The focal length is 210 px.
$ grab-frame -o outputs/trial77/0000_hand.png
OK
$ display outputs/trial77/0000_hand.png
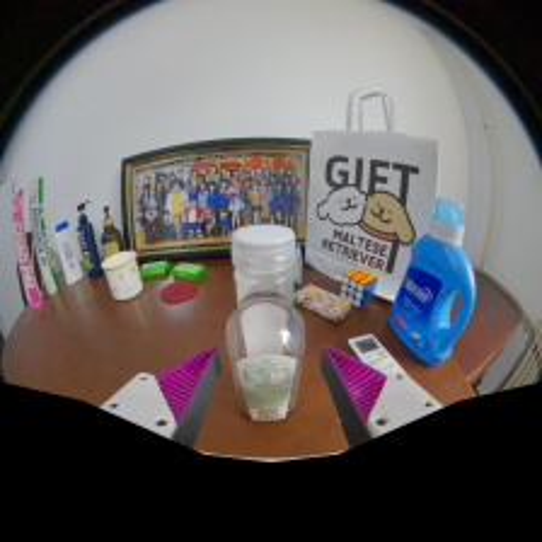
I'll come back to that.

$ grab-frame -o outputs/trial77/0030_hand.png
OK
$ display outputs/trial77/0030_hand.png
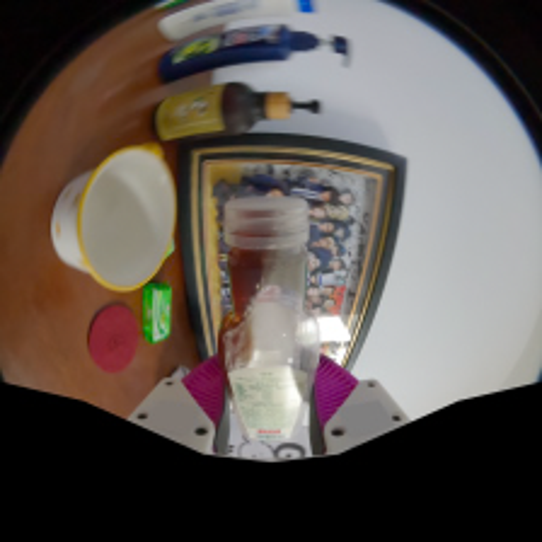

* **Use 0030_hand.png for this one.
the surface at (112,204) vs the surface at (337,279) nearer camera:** surface at (112,204)
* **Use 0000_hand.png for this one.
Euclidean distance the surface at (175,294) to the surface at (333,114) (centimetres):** 73.2
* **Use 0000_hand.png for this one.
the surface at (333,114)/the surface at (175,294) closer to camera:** surface at (175,294)
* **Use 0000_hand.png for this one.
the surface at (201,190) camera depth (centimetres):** 54.6
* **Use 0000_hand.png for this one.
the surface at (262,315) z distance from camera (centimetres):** 14.0
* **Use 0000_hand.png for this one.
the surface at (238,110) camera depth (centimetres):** 51.3
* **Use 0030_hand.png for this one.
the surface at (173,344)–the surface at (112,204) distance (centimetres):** 26.6
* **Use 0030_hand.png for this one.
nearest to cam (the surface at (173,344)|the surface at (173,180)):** surface at (173,180)
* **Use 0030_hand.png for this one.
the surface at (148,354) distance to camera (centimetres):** 25.6
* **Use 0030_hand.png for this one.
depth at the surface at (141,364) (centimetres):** 23.8
